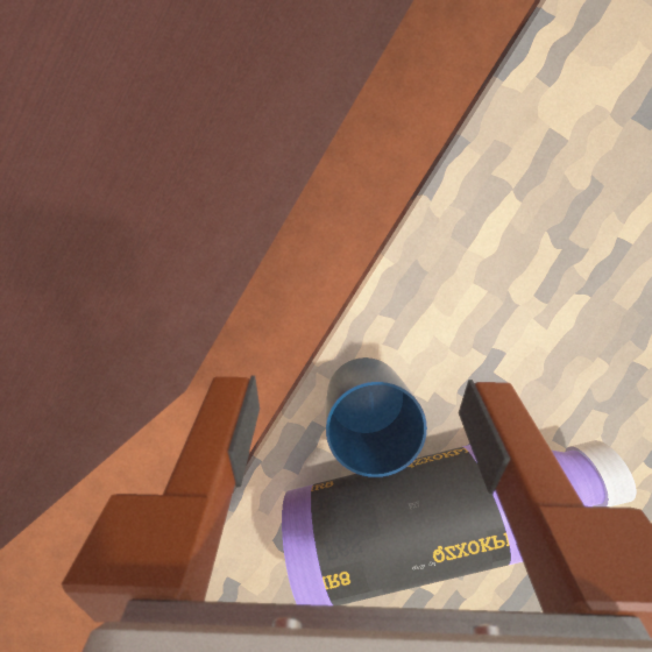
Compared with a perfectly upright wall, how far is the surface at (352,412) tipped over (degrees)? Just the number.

90

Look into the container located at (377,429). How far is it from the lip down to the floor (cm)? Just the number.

4.0

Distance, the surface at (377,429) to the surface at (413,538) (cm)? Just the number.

5.6

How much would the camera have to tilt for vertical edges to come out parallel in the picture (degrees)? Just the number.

81

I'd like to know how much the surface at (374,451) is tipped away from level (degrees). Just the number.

89

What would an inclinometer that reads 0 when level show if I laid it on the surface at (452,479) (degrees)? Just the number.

65

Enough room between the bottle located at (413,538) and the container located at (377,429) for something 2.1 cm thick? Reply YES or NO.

NO

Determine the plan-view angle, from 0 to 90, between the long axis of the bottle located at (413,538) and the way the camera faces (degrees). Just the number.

75

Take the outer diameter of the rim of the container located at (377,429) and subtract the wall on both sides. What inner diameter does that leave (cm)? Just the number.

4.2

